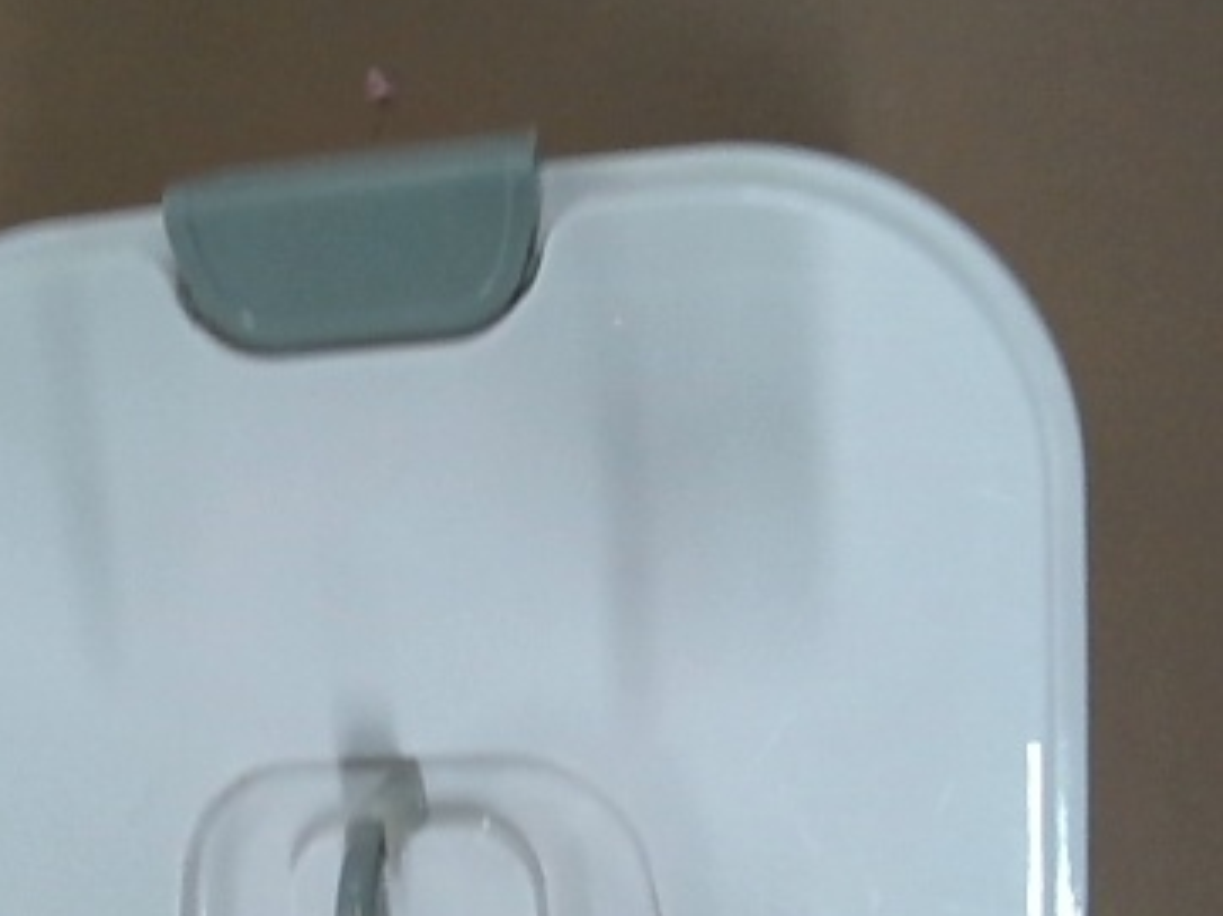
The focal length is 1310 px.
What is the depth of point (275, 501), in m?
0.235
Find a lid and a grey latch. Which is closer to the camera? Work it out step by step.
Lid: pixel (413, 755), depth ≈ 24.2 cm
Grey latch: pixel (376, 248), depth ≈ 21.7 cm
Compare the depths: 21.7 < 24.2
Closer: grey latch
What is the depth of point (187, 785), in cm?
25.3
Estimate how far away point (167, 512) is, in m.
0.240
